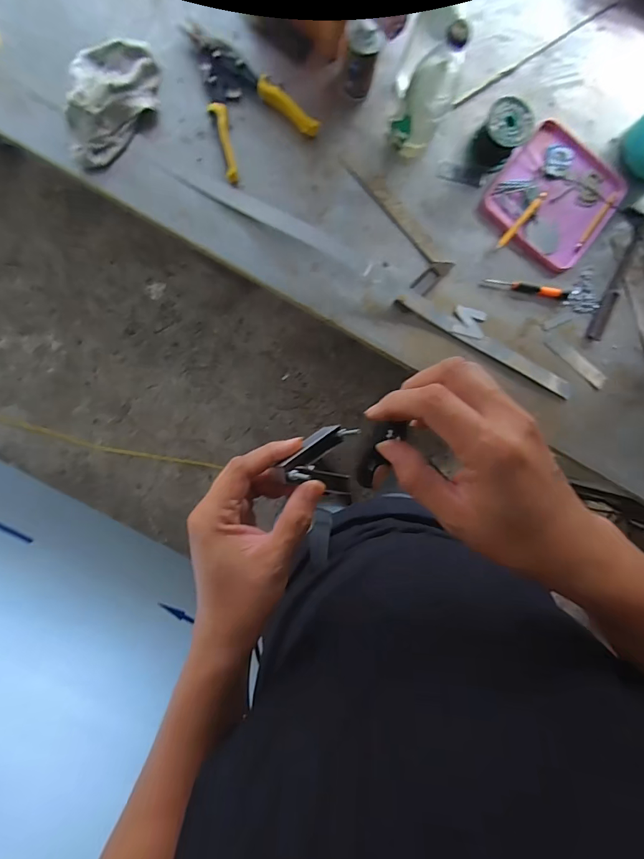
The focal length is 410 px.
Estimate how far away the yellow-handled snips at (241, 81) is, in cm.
61.4
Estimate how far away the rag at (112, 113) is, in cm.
58.8
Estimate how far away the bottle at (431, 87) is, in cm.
57.1
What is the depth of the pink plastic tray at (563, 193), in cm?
66.8
